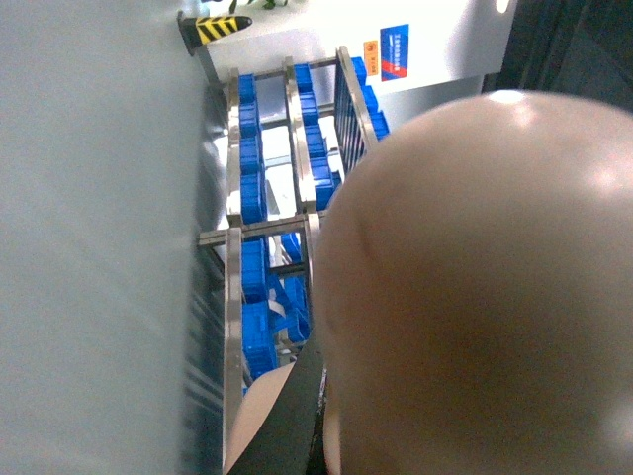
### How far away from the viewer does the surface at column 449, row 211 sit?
Roughly 0.056 metres

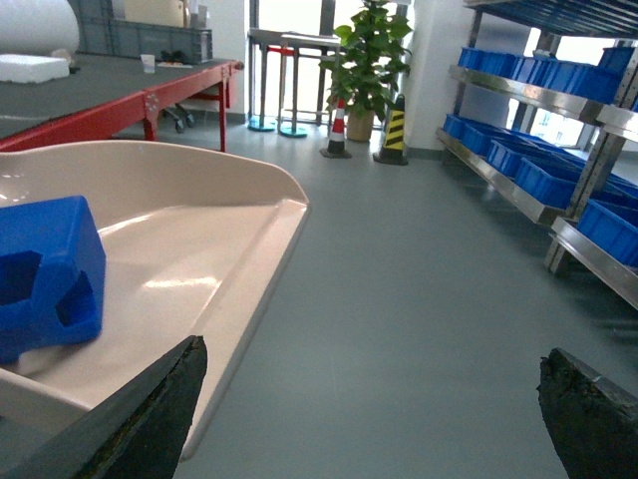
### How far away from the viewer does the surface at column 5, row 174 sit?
Roughly 0.252 metres

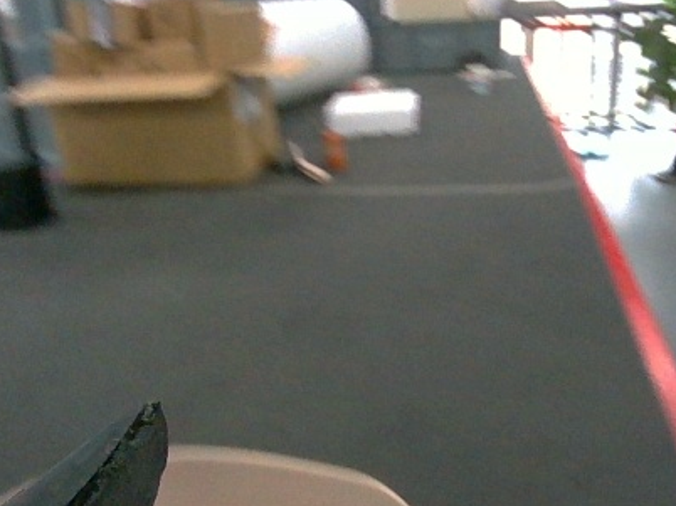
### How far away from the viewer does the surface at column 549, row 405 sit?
Roughly 0.695 metres

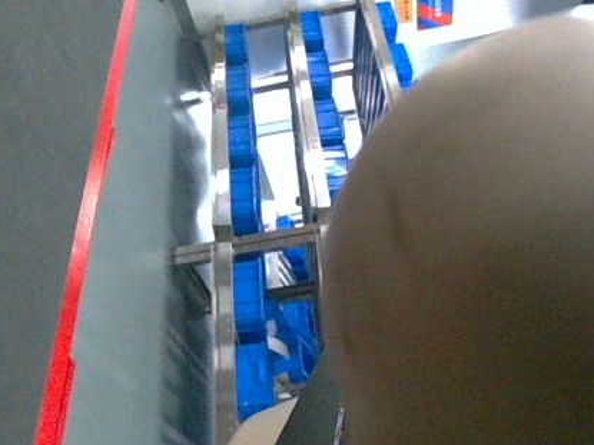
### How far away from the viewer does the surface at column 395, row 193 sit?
Roughly 0.060 metres

